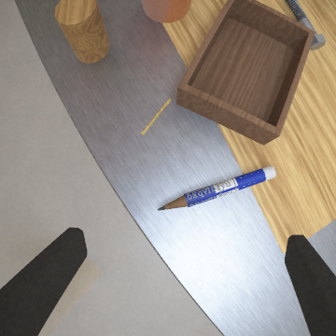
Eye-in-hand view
Q: Required end-effector translation to the tray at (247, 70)? Use millimetres.
A: right: 56, up: 79, forward: 261
Q: For a student exercise: find the displacement, in the gripper frame, from the fingertips to the driver bit. Use millimetres.
A: left: 52, up: 25, forward: 219
Q: Side of the marker with respect to the end effector: left or right?
A: right
Q: How far off is the cylinder from the fingertips in each gripper direction? Use millimetres.
A: left: 118, up: 123, forward: 175
Q: What's the approach distance from the fingertips to the marker? Use millimetres.
A: 185
